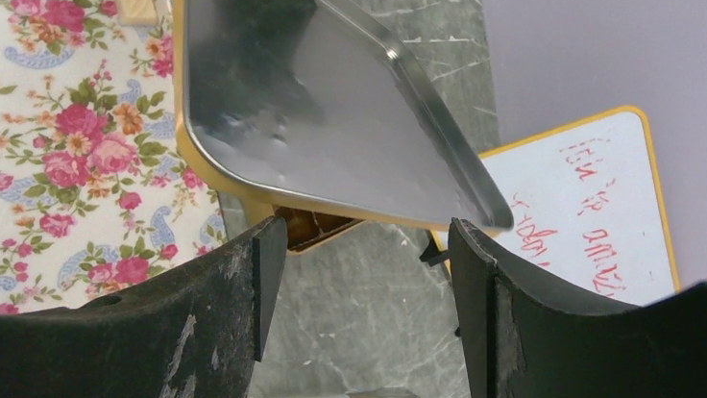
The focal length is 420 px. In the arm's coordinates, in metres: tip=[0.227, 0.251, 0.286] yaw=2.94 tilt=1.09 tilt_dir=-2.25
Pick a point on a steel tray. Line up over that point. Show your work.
Steel tray: at (320, 132)
Going straight down, the gripper lands at: (166, 205)
Gap right in the picture ≈ 0.002 m
Gap up in the picture ≈ 0.038 m
Picture right, in the arm's axes = (cos(yaw), sin(yaw)) = (cos(2.94), sin(2.94)) = (-0.980, 0.200)
Picture up, in the arm's axes = (-sin(yaw), cos(yaw)) = (-0.200, -0.980)
Move = gap right × picture right + gap up × picture up = 0.002 × (-0.980, 0.200) + 0.038 × (-0.200, -0.980) = (-0.010, -0.037) m
New position = tip + move = (0.227, 0.251) + (-0.010, -0.037) = (0.217, 0.214) m
Length of the move = √((-0.010)² + (-0.037)²) = 0.038 m
Lined up already (within 0.02 m)? 0.038 ≥ 0.02, so no
